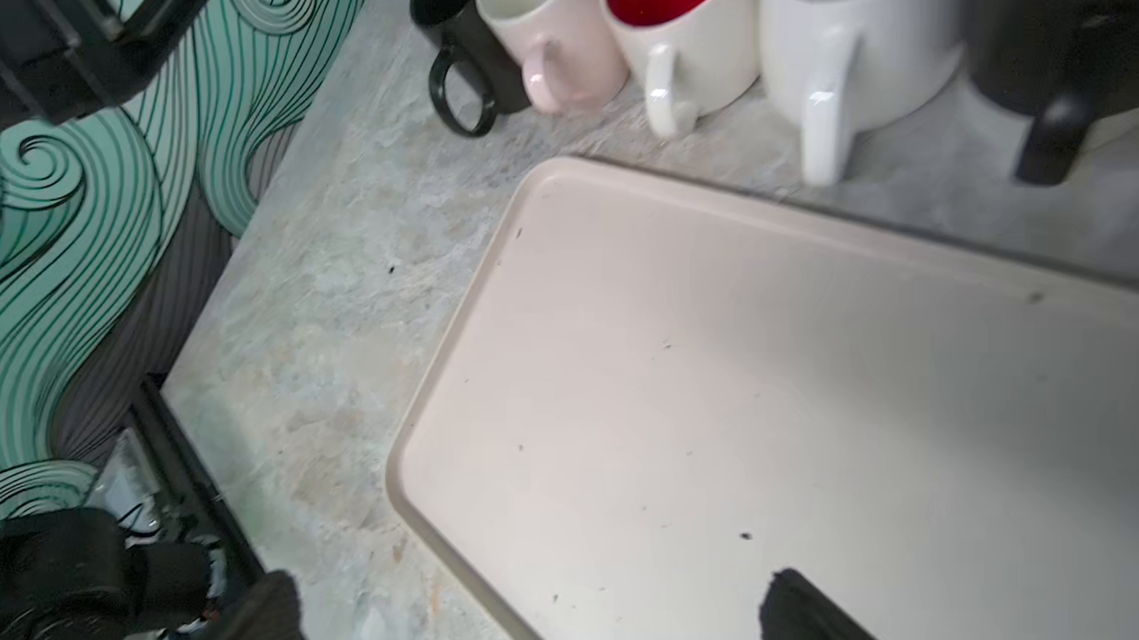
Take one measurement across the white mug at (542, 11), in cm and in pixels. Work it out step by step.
True span ~ 6.6 cm
Edge pixels: (487, 24), (596, 0)
Span in pixels = sqrt((596 - 487)**2 + (24 - 0)**2) = 112 px
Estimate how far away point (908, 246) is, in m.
0.238
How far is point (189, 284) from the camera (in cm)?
62.9
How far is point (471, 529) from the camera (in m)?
0.325
